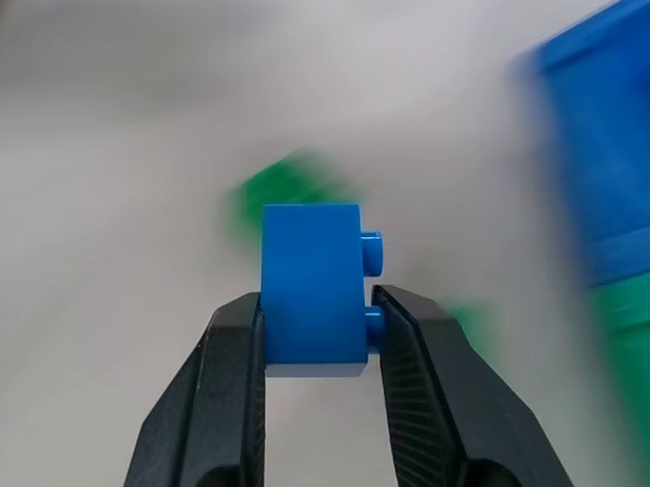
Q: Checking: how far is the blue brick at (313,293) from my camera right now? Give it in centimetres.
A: approximately 9.3 centimetres
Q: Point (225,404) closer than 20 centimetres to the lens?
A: yep
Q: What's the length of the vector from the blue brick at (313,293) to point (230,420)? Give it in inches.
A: approximately 1.4 inches
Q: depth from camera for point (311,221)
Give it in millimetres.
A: approximately 100 millimetres
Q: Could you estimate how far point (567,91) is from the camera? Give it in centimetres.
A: approximately 21.6 centimetres
